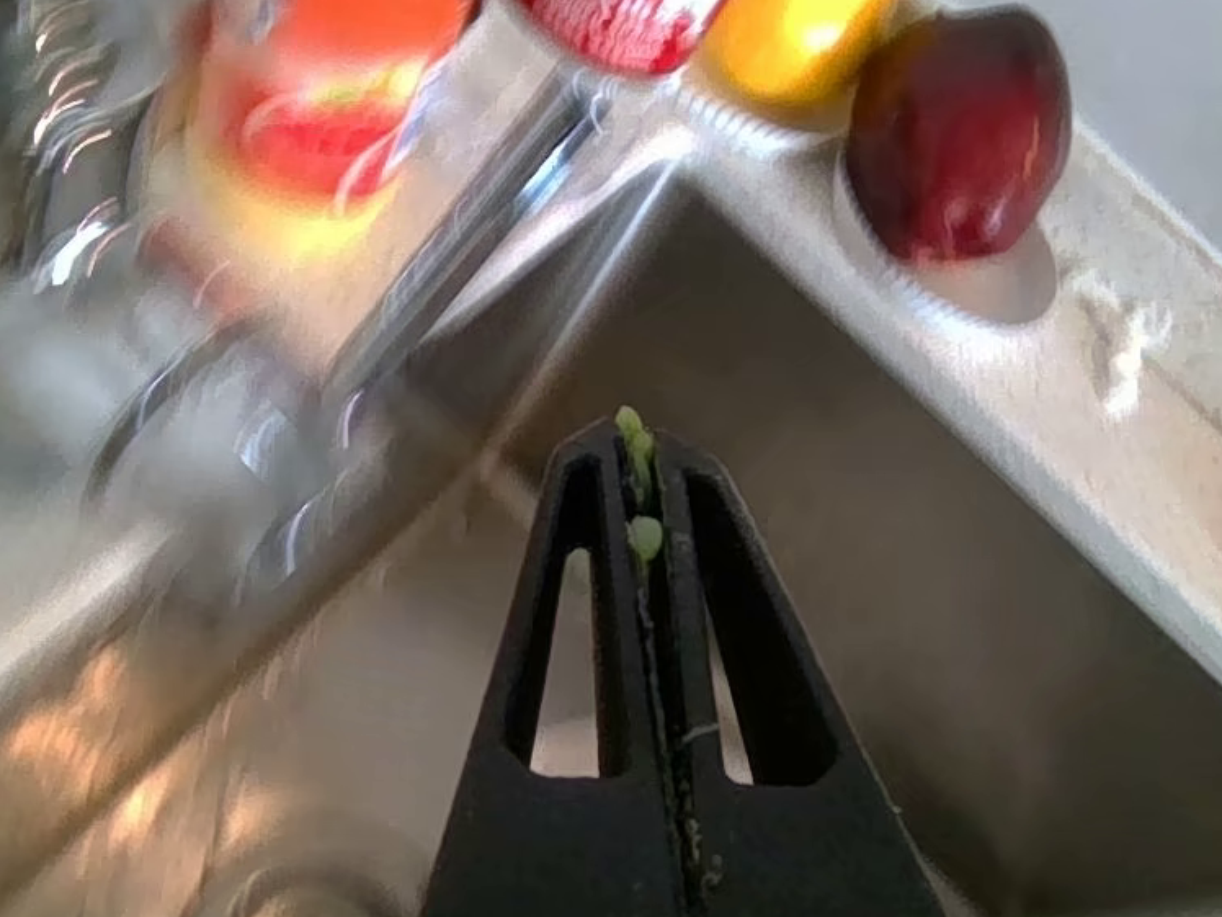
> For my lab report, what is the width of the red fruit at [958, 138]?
8.0 cm
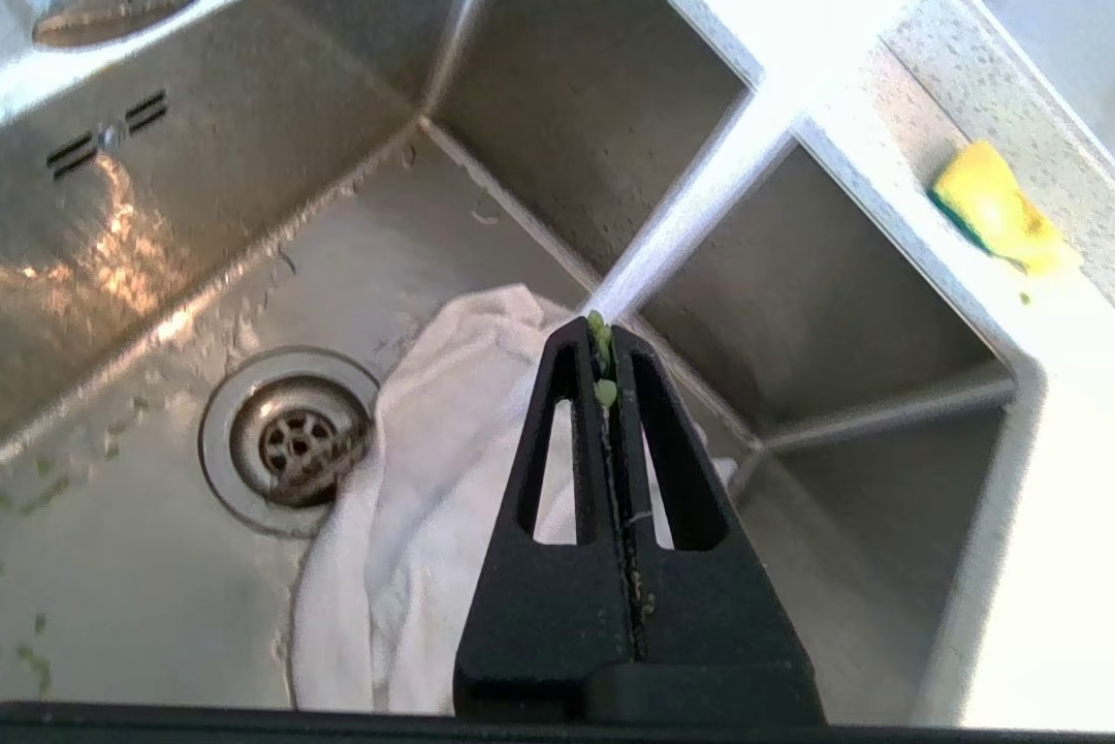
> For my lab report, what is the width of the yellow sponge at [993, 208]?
4.2 cm
